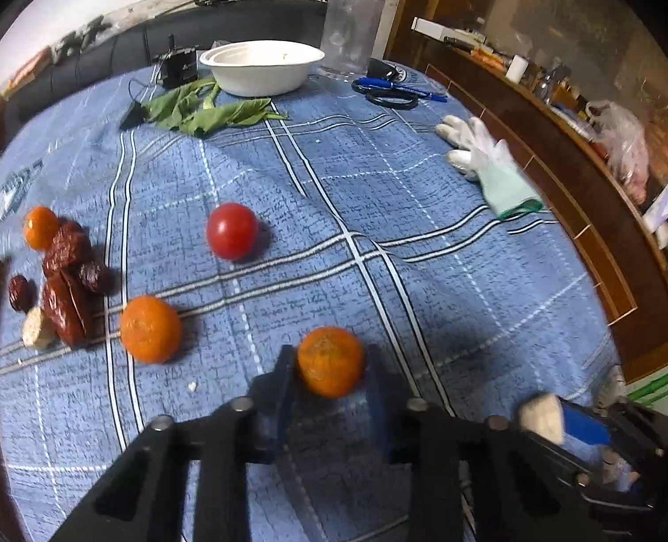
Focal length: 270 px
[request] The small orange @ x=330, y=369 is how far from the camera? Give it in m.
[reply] 0.102m
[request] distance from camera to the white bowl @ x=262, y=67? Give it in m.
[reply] 0.204m
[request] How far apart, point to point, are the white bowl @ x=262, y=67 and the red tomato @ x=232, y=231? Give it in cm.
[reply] 19.5cm
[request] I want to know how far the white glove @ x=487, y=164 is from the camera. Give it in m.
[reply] 0.215m
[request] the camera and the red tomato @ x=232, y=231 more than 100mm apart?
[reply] yes
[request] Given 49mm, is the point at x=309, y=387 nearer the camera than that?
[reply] no
